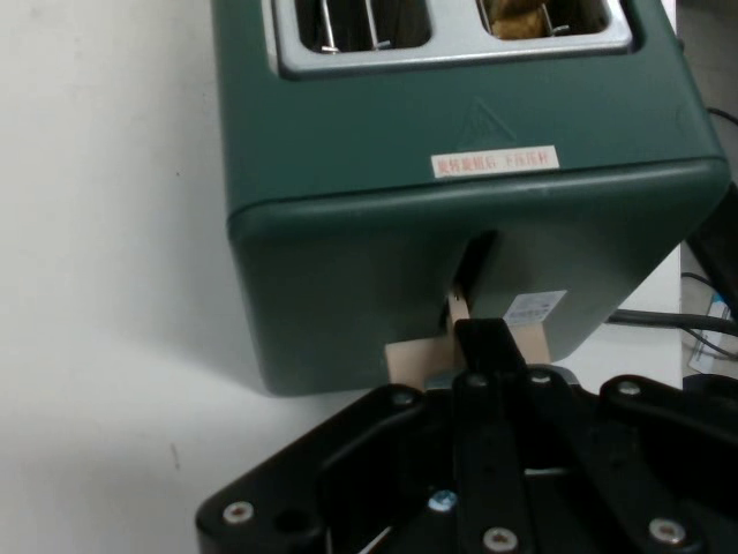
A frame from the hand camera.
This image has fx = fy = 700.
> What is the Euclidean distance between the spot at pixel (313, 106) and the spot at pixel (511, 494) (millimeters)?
106
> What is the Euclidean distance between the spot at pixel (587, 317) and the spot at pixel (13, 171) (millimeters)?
273
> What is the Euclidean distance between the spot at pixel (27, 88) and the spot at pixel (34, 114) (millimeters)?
18
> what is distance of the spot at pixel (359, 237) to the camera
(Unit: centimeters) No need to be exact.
17
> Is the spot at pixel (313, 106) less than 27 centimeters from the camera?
Yes
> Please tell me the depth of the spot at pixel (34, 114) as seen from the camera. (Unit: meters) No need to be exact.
0.35
